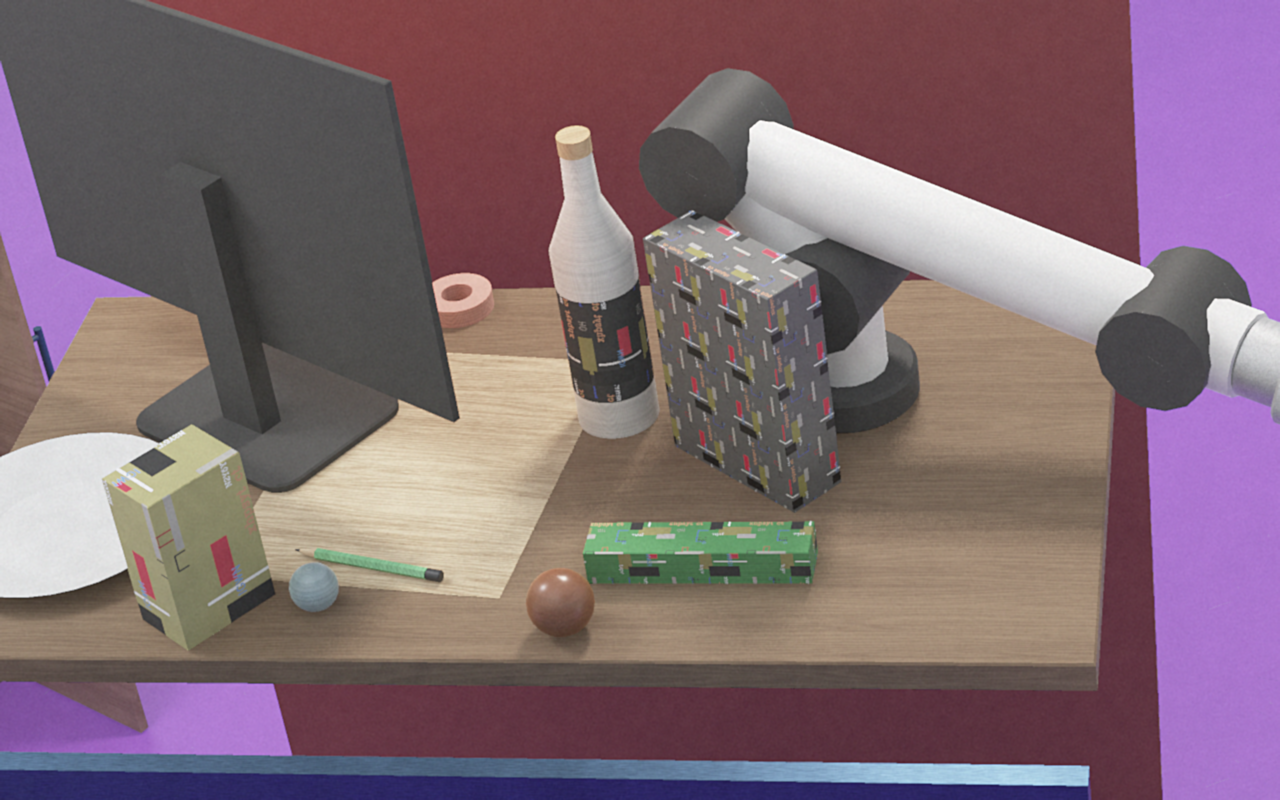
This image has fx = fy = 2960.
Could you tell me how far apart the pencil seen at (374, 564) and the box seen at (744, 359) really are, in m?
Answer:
Close to 0.37 metres.
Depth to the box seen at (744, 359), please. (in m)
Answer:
Its depth is about 2.54 metres.
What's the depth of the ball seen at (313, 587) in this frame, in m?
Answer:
Roughly 2.55 metres.
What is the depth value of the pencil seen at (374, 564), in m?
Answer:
It's about 2.60 metres away.
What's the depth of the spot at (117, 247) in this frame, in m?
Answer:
Close to 2.84 metres.
